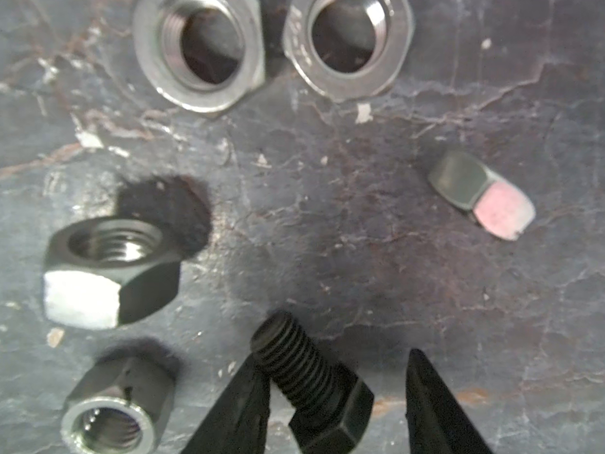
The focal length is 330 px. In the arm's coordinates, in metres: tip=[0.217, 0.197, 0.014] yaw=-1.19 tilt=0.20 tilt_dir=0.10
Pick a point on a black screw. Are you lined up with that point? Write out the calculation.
Black screw: at (318, 394)
Going straight down, the gripper lands at: (334, 370)
Error right in the picture ≈ -0.005 m
Error up in the picture ≈ 0.004 m
Picture right, in the arm's axes = (cos(yaw), sin(yaw)) = (cos(-1.19), sin(-1.19)) = (0.372, -0.928)
Picture up, in the arm's axes = (-sin(yaw), cos(yaw)) = (0.928, 0.372)
Move = error right · picture right + error up · picture up = -0.005 · (0.372, -0.928) + 0.004 · (0.928, 0.372) = (0.002, 0.006) m
Target = tip + move = (0.217, 0.197) + (0.002, 0.006) = (0.219, 0.203) m
Length of the move = √(0.002² + 0.006²) = 0.006 m
Lined up (within 0.02 m)? 0.006 < 0.02, so yes
